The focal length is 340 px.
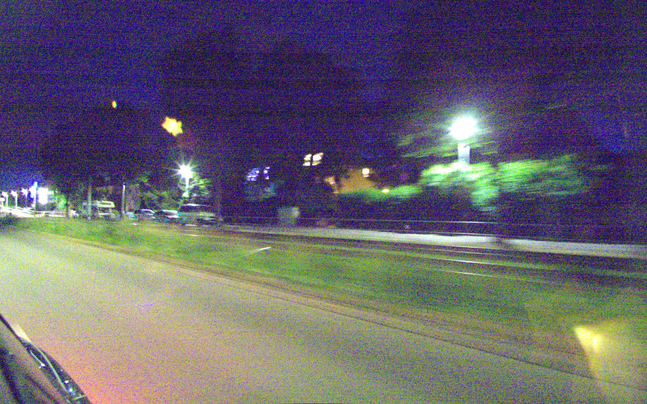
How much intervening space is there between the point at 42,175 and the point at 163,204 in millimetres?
20394

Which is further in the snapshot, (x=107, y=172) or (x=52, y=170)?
(x=52, y=170)

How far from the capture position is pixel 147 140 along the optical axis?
41327 mm

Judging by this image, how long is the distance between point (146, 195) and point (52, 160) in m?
17.5

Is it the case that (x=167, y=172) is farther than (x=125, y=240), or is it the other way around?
(x=167, y=172)

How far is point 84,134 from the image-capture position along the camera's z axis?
38074 millimetres

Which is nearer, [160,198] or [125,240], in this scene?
[125,240]

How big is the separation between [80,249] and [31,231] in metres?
14.7

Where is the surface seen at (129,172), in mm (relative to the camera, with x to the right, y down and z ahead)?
(-22952, -3379, 40738)

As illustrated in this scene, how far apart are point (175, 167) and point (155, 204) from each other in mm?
5925

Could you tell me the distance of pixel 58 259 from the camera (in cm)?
1045

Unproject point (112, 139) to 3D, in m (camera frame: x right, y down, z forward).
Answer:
(-22.92, -6.61, 37.33)

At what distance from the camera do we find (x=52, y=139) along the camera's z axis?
52.3 meters

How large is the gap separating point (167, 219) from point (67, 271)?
24390mm

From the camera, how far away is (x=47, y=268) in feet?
28.9

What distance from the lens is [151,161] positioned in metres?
47.5

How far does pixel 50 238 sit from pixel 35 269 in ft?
35.5

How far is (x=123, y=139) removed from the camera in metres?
39.5

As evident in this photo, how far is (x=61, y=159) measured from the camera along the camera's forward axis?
50558mm

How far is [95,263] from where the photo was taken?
376 inches

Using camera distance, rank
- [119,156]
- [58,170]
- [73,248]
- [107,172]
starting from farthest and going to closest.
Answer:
1. [58,170]
2. [107,172]
3. [119,156]
4. [73,248]

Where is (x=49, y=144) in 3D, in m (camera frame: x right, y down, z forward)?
(-41.18, -8.37, 51.41)

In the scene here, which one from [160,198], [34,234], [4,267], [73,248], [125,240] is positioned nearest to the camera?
[4,267]
